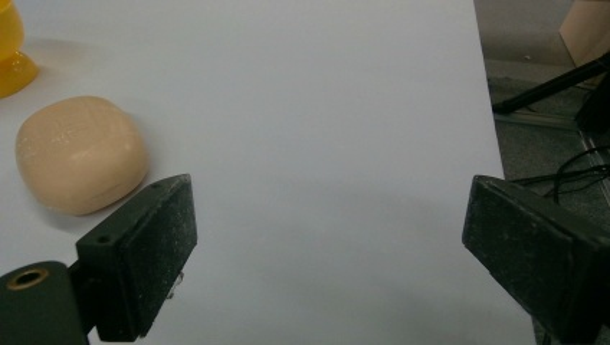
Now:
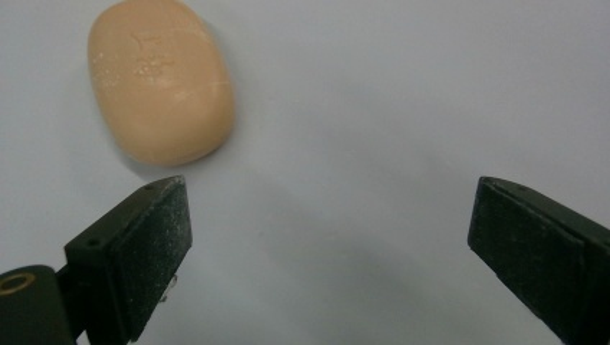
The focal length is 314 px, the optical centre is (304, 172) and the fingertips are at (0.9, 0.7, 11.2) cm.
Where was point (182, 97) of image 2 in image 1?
[95, 148]
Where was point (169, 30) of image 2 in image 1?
[83, 110]
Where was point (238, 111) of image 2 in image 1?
[154, 160]
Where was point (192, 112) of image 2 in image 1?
[103, 157]
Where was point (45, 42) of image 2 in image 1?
out of view
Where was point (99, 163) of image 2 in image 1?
[21, 229]
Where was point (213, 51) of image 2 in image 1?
[123, 116]
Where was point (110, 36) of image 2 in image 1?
[33, 126]
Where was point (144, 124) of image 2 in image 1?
[60, 174]
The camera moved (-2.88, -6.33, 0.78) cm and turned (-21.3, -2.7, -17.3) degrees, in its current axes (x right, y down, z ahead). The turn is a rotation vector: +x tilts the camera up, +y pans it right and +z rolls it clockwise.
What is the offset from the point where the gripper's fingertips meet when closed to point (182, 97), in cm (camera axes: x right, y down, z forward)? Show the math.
Same point in image 1: (95, 148)
Lens distortion: small
Corrected for the turn = (95, 148) rotated by (21.3, 2.7, 17.3) degrees = (124, -44)
Parallax in y = -44 - 97 = -141 px
Pixels from centre = -44 - 172 = -216 px
Depth = (focal length * move down - pixels from centre * move ahead) / parallax = (314 * (-6.33) - (-216) * 0.78) / (-141) = (-1987.62 - (-168.48)) / (-141) = -1819.14 / (-141) = 12.9 cm
Right of the camera = (x - centre x) * depth / focal length = (182 - 304) * 12.9 / 314 = -5.0 cm
Down from the camera = (y - centre y) * depth / focal length = (97 - 172) * 12.9 / 314 = -3.1 cm
Offset = (right, down, depth) - fingertips = (-5.0, -3.1, 12.9) - (0.9, 0.7, 11.2) = (-5.9, -3.8, 1.7) cm
Is that point where the fingertips would close? no
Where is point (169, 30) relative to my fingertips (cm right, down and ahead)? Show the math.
Same point in image 1: (83, 110)
Lens distortion: small
Corrected for the turn = (83, 110) rotated by (21.3, 2.7, 17.3) degrees = (114, -99)
Parallax in y = -99 - 30 = -129 px
Pixels from centre = -99 - 172 = -271 px
Depth = (focal length * move down - pixels from centre * move ahead) / parallax = (314 * (-6.33) - (-271) * 0.78) / (-129) = (-1987.62 - (-211.38)) / (-129) = -1776.24 / (-129) = 13.8 cm
Right of the camera = (x - centre x) * depth / focal length = (169 - 304) * 13.8 / 314 = -5.9 cm
Down from the camera = (y - centre y) * depth / focal length = (30 - 172) * 13.8 / 314 = -6.2 cm
Offset = (right, down, depth) - fingertips = (-5.9, -6.2, 13.8) - (0.9, 0.7, 11.2) = (-6.8, -6.9, 2.6) cm
Is that point where the fingertips would close? no
